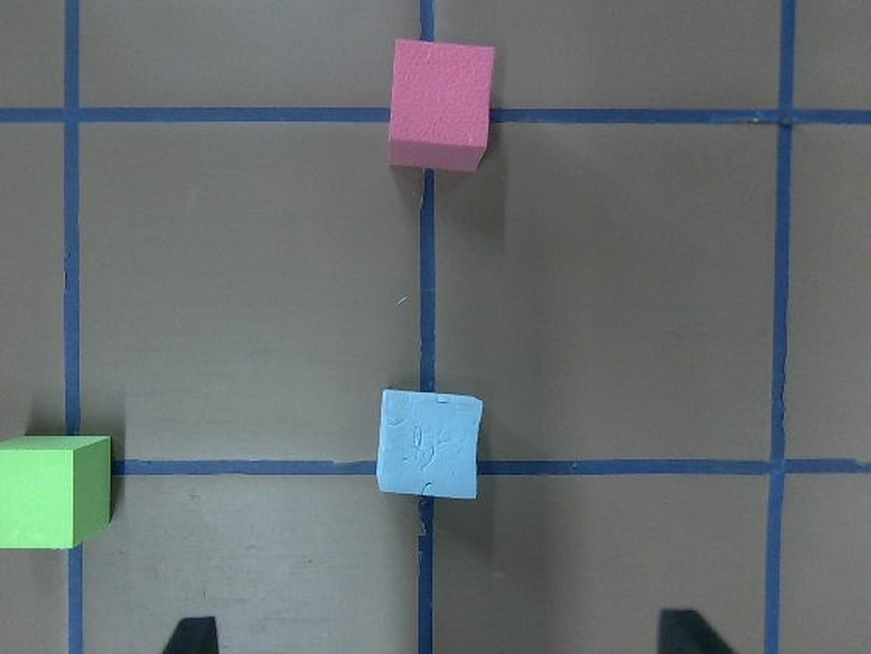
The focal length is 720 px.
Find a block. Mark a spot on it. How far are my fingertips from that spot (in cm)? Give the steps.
Where the fingertips would meet: pixel (433, 629), depth ≈ 16.0 cm
Block: pixel (440, 91), depth ≈ 42.6 cm
Ahead = object depth − fingertip depth = 42.6 − 16.0 = 26.6 cm
Right of the fingertips ≈ 2.5 cm
Down from the fingertips ≈ -22.2 cm
Total distance = √(ahead² + right² + down²) = √(26.6² + 2.5² + (-22.2)²) = 34.7 cm
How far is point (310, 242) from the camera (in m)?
0.490
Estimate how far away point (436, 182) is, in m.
0.489
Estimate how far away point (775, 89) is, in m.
0.488
